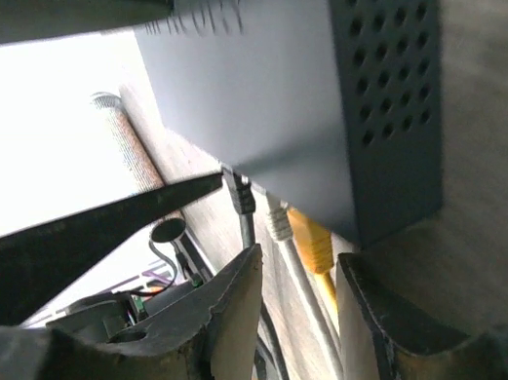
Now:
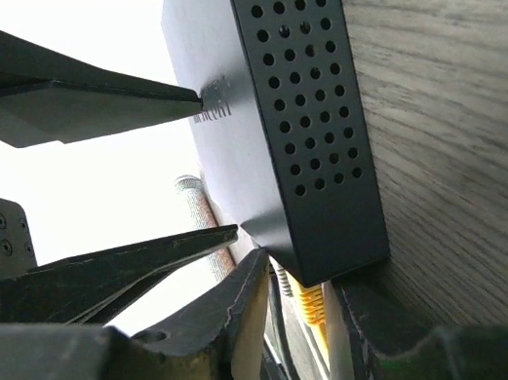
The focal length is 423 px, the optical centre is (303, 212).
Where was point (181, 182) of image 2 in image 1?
[98, 100]
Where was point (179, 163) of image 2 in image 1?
[92, 77]
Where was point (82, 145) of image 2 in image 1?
out of view
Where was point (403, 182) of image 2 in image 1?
[487, 102]
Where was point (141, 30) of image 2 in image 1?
out of view
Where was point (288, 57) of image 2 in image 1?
out of view
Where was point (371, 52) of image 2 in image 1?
out of view
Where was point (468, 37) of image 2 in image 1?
out of view
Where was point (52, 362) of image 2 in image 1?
on the gripper
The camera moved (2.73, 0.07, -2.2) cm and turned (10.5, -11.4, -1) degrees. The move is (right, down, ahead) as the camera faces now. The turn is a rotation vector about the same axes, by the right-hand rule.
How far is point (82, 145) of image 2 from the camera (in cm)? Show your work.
Same point in image 1: out of view, so can't triangulate
Depth ≈ 55.2 cm
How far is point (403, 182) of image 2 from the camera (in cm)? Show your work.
Same point in image 1: (487, 102)
Lens distortion: small
With the camera's turn undone = (487, 102) rotated by (-10.5, 11.4, 1) degrees = (592, 178)
Parallax in x = 592 - 403 = 189 px
Pixels from centre = 592 - 303 = 289 px
Depth = (focal length × move right - pixels from centre × move ahead) / parallax = (423 × 2.73 - 289 × (-2.2)) / 189 = (1154.79 - (-635.8)) / 189 = 1790.59 / 189 = 9.5 cm
